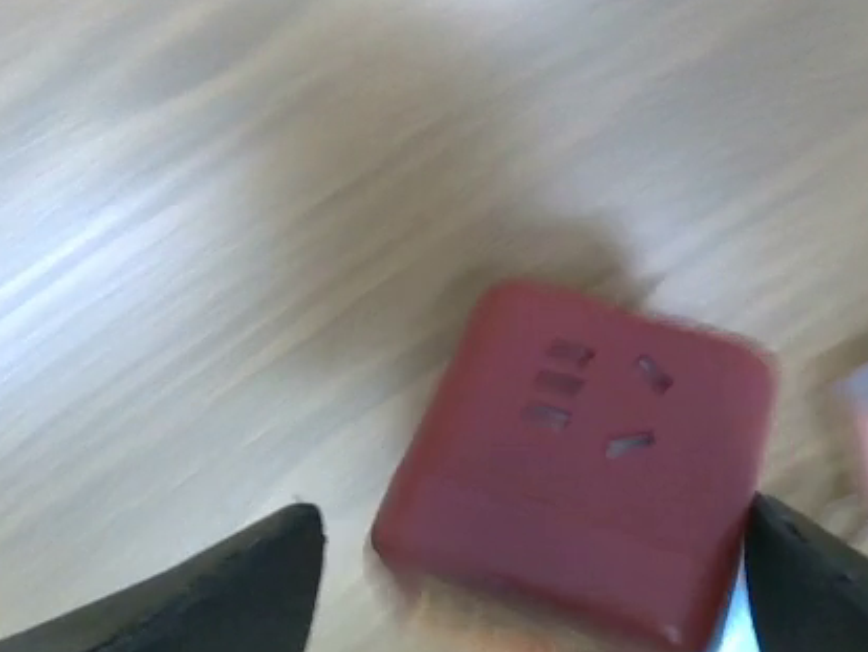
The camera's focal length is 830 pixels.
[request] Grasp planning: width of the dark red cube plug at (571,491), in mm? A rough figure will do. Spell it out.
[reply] Fifty-six millimetres
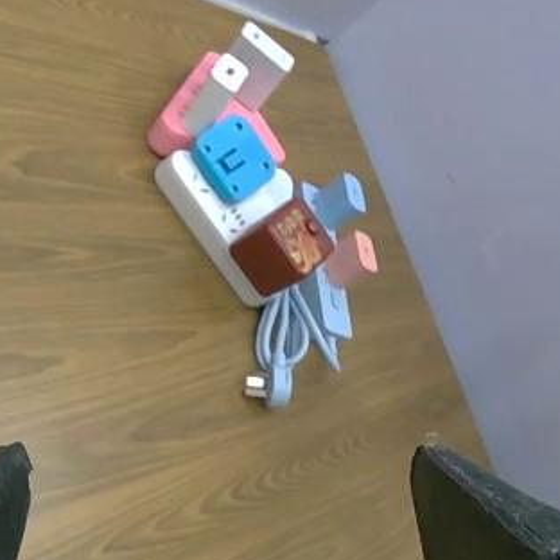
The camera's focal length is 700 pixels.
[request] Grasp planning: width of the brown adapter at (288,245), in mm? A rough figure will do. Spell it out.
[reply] Seventy-six millimetres
